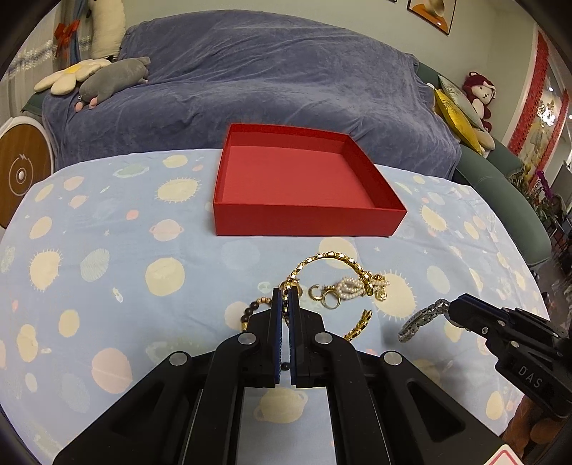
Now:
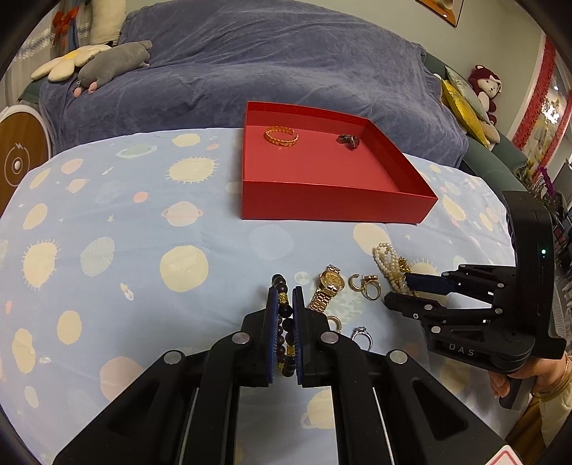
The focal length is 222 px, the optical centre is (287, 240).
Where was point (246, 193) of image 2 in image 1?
[218, 214]
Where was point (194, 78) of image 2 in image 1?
[189, 96]
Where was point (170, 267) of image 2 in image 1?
[154, 275]
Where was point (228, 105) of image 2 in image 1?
[221, 123]
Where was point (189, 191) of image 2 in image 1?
[173, 210]
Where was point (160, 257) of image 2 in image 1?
[146, 267]
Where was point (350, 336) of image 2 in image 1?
hidden
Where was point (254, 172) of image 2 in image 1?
[228, 194]
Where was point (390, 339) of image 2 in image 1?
hidden
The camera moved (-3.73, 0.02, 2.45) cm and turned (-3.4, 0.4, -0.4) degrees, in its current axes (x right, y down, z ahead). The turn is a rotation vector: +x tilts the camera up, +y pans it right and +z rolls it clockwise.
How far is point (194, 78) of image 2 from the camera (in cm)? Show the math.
Match in image 1: (189, 96)
Lens distortion: too large to triangulate
Depth by eye ≈ 60.8 cm
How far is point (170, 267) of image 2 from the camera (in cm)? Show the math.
Match in image 1: (154, 275)
Lens distortion: too large to triangulate
Depth by eye ≈ 17.5 cm
